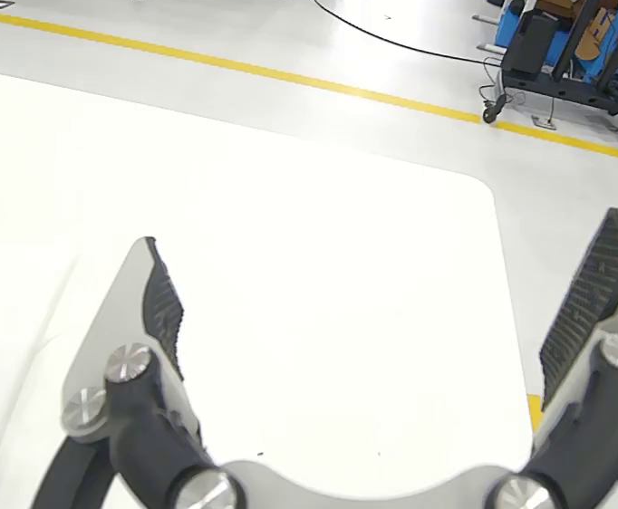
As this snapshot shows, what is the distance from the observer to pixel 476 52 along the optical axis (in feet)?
7.993

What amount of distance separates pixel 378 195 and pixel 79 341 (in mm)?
289

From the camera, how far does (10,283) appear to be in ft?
1.092

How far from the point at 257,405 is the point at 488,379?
0.167 metres

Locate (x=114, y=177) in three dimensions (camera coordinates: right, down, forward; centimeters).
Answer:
(-18.2, -7.4, 41.4)

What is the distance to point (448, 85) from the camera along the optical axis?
2117 millimetres

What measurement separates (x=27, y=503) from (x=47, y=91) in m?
0.428

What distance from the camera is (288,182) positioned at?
43.8 cm

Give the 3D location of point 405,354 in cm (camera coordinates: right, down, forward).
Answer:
(7.2, 7.3, 32.7)

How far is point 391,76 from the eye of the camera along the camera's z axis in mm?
2110

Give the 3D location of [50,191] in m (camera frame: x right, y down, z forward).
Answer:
(-0.231, -0.057, 0.395)

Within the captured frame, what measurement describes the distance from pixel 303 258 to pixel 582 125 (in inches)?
87.51

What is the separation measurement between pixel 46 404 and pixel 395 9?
122.48 inches

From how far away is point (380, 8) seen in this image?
273.0cm

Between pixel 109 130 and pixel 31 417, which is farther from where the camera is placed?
pixel 109 130

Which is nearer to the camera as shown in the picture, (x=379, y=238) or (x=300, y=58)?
(x=379, y=238)

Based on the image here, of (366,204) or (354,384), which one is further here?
(366,204)

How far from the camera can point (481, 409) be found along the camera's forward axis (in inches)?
11.96

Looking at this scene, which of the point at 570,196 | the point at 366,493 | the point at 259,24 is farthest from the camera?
the point at 259,24

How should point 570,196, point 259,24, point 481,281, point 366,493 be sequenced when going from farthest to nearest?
point 259,24 > point 570,196 > point 481,281 > point 366,493

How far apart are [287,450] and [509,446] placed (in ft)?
0.483

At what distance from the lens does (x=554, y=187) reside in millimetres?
1643

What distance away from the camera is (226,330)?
0.327m
